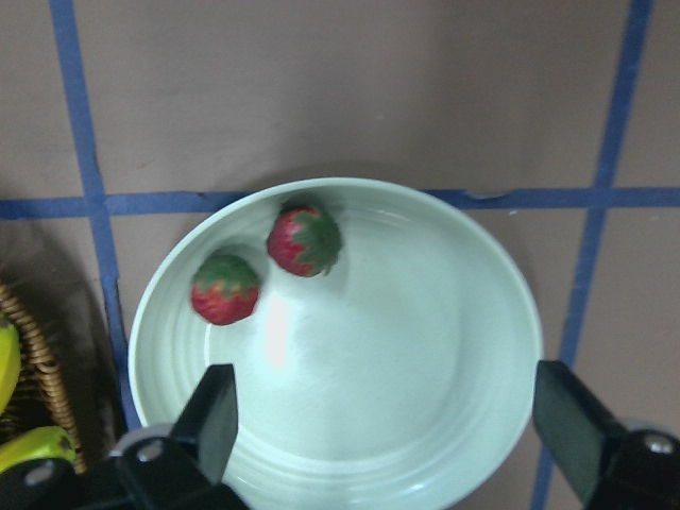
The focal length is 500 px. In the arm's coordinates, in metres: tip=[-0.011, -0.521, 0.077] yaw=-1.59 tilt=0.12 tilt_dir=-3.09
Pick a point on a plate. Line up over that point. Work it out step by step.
Plate: pixel (386, 367)
Spot straight below the gripper: (374, 277)
Offset right in the picture ≈ 0.006 m
Offset up in the picture ≈ -0.051 m
Picture right, in the arm's axes = (cos(yaw), sin(yaw)) = (cos(-1.59), sin(-1.59)) = (-0.019, -1.000)
Picture up, in the arm's axes = (-sin(yaw), cos(yaw)) = (1.000, -0.019)
Move = offset right × picture right + offset up × picture up = 0.006 × (-0.019, -1.000) + (-0.051) × (1.000, -0.019) = (-0.051, -0.005) m
New position = tip + move = (-0.011, -0.521) + (-0.051, -0.005) = (-0.062, -0.526) m
Distance to move = √((-0.051)² + (-0.005)²) = 0.051 m
Lined up already (within 0.02 m)? 0.051 ≥ 0.02, so no
